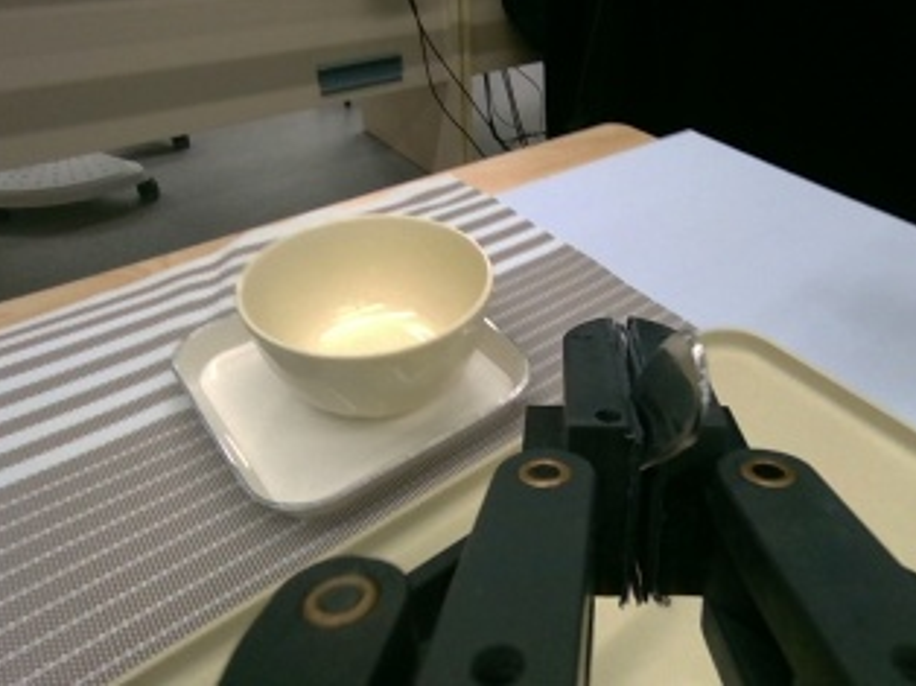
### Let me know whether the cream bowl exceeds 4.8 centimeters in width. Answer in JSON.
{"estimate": true}

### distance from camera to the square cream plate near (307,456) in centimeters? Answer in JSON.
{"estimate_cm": 30.3}

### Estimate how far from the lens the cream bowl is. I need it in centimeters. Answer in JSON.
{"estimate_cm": 35.7}

